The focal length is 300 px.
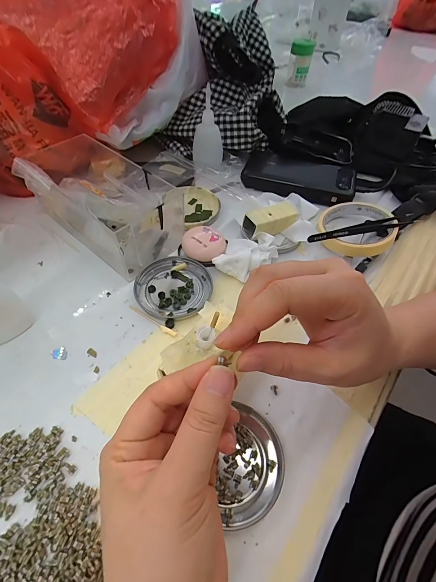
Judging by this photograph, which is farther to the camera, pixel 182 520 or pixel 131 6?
pixel 131 6

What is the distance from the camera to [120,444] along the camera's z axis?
156 mm

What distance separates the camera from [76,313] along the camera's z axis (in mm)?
294

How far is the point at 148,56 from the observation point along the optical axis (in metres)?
0.366

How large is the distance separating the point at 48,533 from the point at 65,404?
3.28 inches

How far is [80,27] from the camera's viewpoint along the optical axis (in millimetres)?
319

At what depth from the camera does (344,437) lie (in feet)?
0.768

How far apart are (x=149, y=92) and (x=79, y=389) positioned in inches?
14.78

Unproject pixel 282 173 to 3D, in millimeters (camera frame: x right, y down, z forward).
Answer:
(92, -165, 420)

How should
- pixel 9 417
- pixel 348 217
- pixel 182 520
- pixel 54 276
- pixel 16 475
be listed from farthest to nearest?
pixel 348 217, pixel 54 276, pixel 9 417, pixel 16 475, pixel 182 520

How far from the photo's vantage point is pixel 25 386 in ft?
0.819

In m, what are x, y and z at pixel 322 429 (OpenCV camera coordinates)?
(0.082, 0.109, 0.235)

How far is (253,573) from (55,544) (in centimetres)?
12.4

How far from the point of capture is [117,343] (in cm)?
27.7

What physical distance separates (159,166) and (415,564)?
52.5cm

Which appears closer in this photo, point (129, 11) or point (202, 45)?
point (129, 11)

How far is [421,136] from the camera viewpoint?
1.518 ft

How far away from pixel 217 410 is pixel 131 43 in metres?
0.393

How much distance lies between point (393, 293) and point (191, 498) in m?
0.289

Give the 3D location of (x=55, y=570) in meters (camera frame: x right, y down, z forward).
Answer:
(-0.097, 0.168, 0.179)

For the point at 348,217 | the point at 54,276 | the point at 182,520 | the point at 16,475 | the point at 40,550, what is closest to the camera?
the point at 182,520

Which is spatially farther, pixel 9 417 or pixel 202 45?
pixel 202 45

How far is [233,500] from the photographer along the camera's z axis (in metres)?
0.205
